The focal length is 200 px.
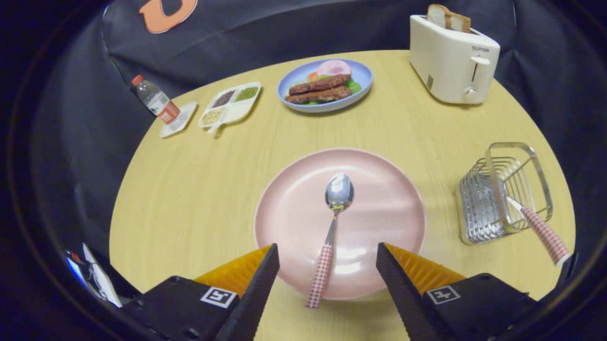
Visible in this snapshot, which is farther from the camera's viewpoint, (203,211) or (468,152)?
(203,211)

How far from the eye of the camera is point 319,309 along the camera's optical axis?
0.169 m

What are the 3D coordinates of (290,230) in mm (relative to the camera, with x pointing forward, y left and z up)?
(229, 18, -83)

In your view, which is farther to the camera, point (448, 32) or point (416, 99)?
point (416, 99)

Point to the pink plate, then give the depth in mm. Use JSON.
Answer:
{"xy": [388, 209], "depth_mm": 211}

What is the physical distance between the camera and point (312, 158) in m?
0.257

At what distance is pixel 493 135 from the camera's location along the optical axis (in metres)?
0.214

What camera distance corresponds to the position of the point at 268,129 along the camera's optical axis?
1.172 feet

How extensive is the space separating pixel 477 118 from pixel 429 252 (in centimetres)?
28.4

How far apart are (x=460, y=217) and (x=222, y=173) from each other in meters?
0.360

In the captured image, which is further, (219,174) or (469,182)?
(219,174)

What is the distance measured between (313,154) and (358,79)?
24.6cm

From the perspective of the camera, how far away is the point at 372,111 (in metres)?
0.316

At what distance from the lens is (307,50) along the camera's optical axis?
1.813 feet

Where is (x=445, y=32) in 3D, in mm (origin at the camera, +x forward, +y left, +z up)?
(160, -197, 234)

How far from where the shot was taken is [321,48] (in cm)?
54.0

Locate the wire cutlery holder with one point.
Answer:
[502,193]

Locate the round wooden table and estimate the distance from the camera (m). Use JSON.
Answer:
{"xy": [190, 196], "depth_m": 0.318}

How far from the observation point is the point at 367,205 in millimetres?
222

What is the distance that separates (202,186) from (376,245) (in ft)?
0.973
